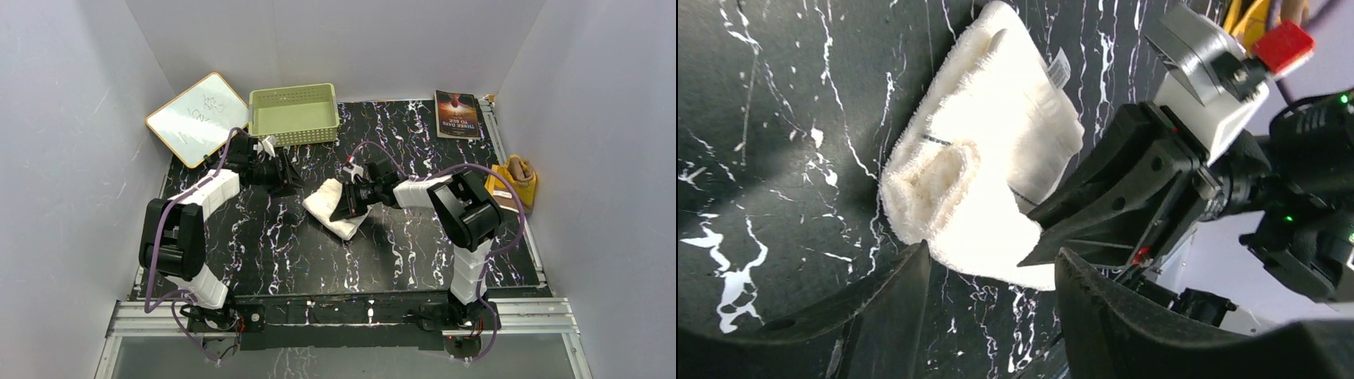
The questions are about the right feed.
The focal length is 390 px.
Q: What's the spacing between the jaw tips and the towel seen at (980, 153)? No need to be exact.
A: 8 centimeters
